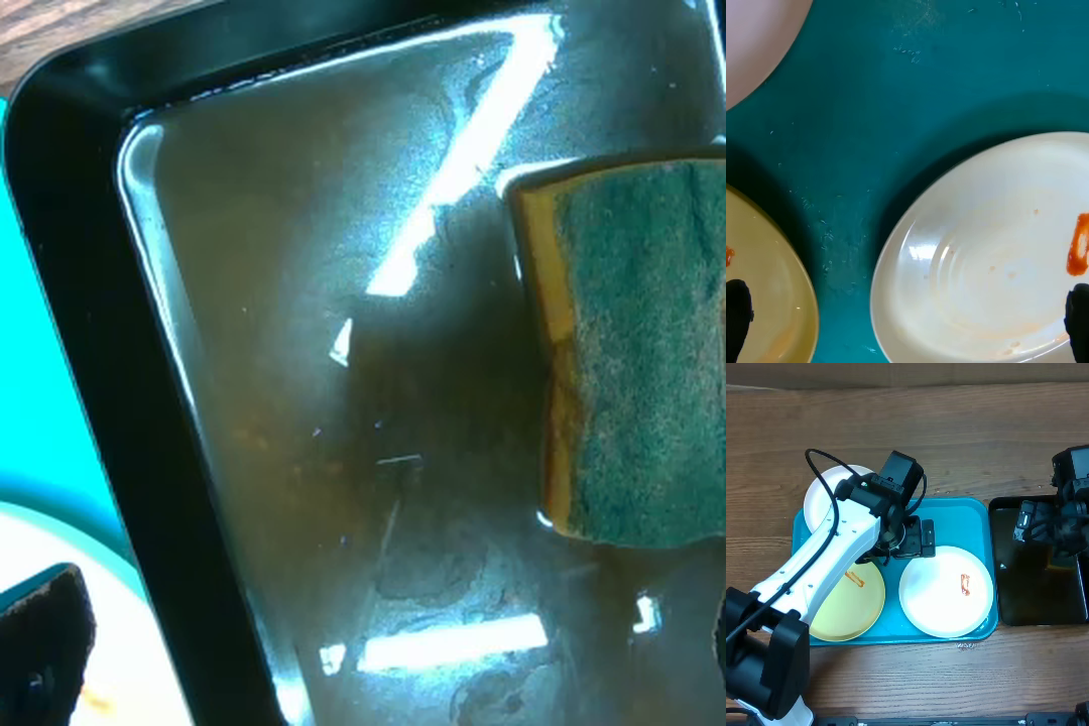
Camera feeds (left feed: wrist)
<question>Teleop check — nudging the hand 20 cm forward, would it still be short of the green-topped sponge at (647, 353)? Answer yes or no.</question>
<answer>no</answer>
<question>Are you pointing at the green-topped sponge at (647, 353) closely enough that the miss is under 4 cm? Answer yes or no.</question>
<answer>no</answer>
